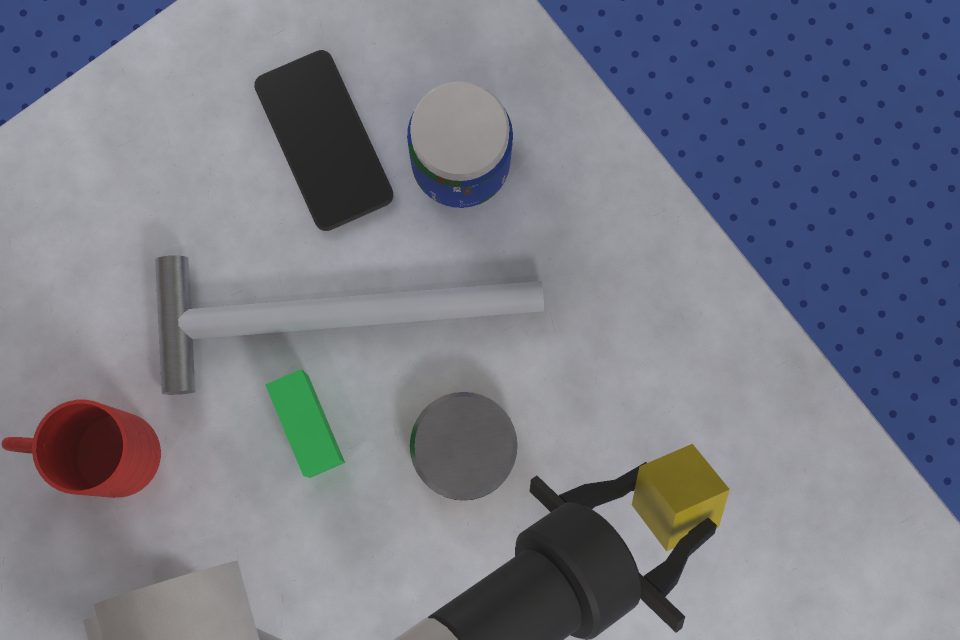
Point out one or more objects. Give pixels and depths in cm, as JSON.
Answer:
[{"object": "block", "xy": [305, 423], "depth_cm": 108.5}, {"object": "mug", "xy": [92, 450], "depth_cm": 112.4}]

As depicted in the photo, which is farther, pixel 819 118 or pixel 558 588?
pixel 819 118

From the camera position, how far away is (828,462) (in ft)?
3.708

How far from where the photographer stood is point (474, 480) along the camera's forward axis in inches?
42.97

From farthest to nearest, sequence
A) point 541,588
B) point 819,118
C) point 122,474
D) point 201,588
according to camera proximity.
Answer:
1. point 819,118
2. point 122,474
3. point 541,588
4. point 201,588

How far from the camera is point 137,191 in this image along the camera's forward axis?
3.804ft

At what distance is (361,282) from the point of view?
45.25 inches

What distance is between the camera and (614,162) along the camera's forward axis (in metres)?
1.166

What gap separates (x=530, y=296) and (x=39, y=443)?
0.393 m

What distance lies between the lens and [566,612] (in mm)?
805

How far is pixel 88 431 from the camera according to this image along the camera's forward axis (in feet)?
3.694

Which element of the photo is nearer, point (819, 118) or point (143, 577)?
point (143, 577)

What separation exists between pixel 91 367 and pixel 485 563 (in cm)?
35.8

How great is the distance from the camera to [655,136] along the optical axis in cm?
200.8

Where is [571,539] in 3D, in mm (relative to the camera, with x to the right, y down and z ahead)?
(53, 128, 813)

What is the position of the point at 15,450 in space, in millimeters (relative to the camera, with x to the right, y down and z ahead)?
(-356, 100, 1069)

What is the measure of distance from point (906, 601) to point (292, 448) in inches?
19.81

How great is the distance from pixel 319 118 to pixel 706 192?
952mm
